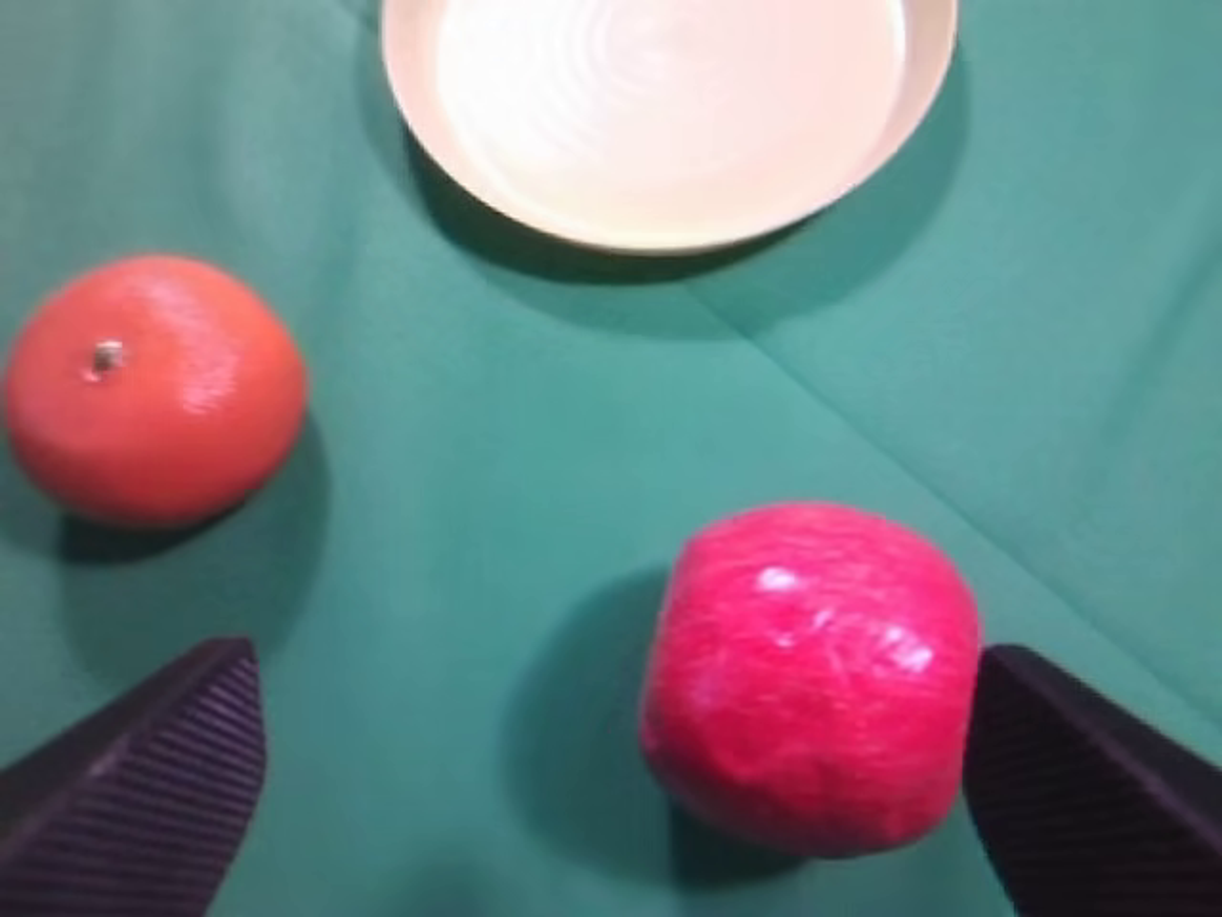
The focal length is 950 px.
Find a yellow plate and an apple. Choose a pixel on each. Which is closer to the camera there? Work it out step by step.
Yellow plate: at (669, 113), depth ≈ 31.1 cm
Apple: at (810, 673), depth ≈ 18.8 cm
Depths: 18.8 < 31.1
Answer: apple
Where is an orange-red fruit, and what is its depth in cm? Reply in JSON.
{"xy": [155, 388], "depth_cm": 24.0}
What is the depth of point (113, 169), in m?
0.319
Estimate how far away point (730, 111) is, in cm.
31.0
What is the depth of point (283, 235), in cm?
30.8
